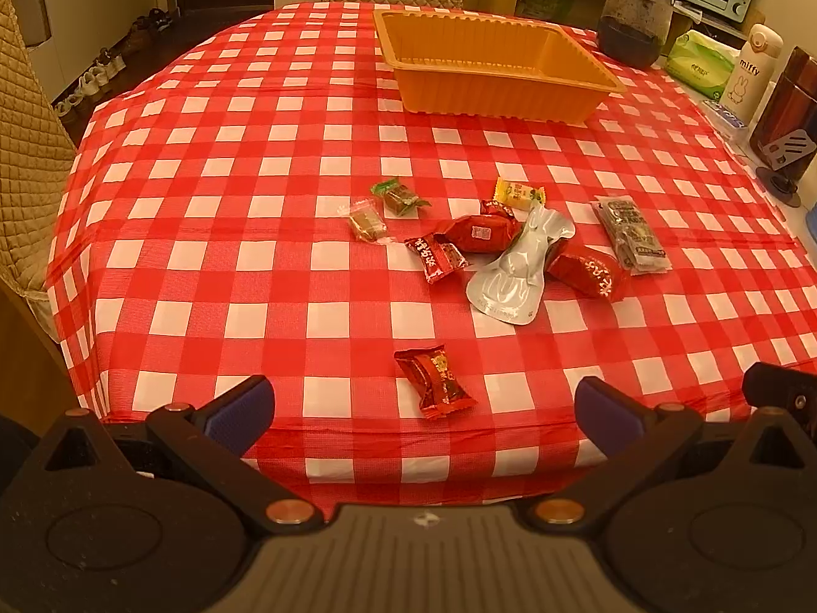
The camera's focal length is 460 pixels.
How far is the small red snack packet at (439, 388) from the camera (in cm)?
27.6
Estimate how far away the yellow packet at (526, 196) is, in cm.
40.7
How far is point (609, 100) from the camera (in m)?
0.58
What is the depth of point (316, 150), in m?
0.42
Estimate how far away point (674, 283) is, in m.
0.36
